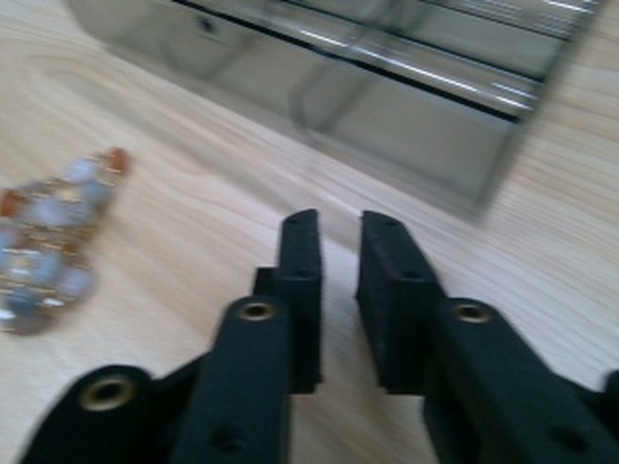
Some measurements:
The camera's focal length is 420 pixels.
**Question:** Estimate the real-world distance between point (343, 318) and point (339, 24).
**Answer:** 135 mm

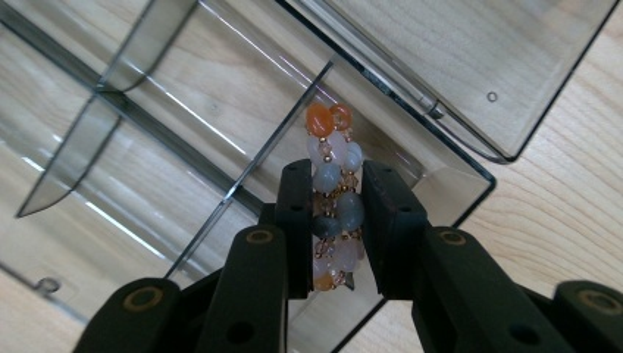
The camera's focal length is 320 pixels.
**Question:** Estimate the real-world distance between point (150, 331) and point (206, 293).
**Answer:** 18 mm

